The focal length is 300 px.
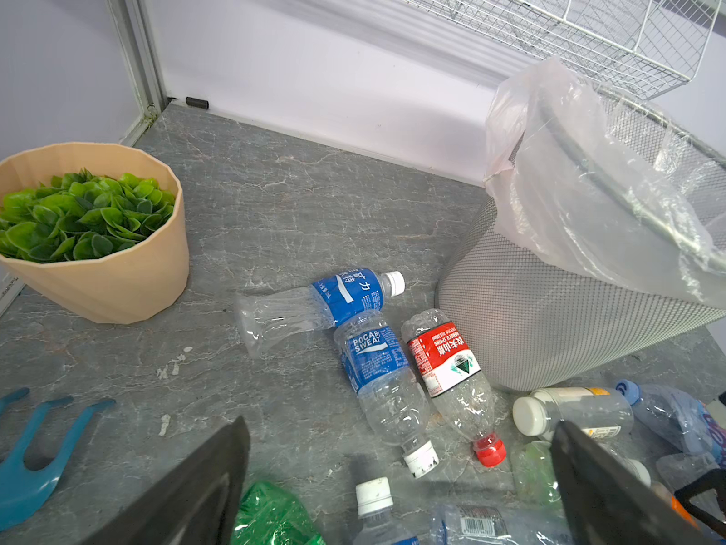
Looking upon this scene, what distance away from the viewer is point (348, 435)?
1.087 feet

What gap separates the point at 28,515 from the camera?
0.249 m

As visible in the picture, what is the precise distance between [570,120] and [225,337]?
0.379 metres

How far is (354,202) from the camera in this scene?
53.2 cm

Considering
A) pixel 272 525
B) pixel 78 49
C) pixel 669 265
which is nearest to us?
pixel 669 265

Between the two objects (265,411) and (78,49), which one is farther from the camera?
(78,49)

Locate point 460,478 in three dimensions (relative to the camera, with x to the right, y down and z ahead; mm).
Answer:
(109, 212, 331)

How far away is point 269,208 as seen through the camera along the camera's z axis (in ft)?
1.584

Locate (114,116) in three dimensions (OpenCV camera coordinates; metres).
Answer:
(-0.378, -0.225, 0.506)

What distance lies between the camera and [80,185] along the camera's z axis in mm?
274

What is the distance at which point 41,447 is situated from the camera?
0.282 metres

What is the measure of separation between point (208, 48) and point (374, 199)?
0.360 m

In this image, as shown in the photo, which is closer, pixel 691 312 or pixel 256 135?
pixel 691 312

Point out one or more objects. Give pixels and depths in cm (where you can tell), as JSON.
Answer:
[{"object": "blue hand rake", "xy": [7, 491]}, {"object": "red-labelled bottle", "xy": [445, 364], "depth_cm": 34.2}, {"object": "bin", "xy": [539, 330], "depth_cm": 29.8}]

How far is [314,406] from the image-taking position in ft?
1.120

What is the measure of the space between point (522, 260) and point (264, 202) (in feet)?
1.234

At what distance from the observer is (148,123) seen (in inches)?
21.88

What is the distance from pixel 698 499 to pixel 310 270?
0.560 meters
